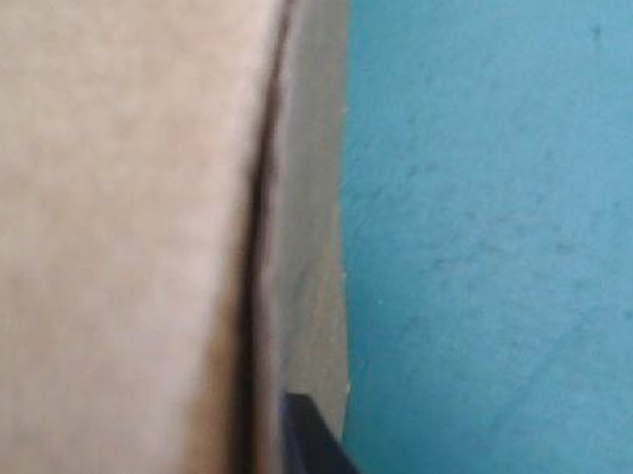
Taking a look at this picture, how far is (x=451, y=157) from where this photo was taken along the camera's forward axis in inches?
9.83

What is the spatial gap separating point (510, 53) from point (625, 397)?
10.9 centimetres

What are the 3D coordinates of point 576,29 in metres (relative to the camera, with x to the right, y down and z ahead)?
(0.080, -0.064, 0.254)

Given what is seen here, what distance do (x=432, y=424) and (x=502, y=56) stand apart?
0.381 feet

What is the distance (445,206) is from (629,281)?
0.181 ft

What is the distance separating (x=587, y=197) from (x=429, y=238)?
0.047 metres

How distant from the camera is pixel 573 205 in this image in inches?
9.52

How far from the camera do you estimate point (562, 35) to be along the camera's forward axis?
0.833 feet

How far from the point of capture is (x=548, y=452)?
22.7cm

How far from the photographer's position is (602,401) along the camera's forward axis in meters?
0.228

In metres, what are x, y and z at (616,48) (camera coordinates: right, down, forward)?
(0.090, -0.057, 0.251)

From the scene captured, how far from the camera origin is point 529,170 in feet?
0.806

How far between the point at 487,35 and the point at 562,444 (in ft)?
0.415

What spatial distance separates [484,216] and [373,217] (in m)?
0.033

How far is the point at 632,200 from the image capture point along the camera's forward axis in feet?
0.787

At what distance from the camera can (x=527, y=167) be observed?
24.6 centimetres

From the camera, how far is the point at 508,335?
23.6 cm

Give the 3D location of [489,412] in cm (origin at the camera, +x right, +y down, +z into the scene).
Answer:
(4.9, 5.1, 23.1)
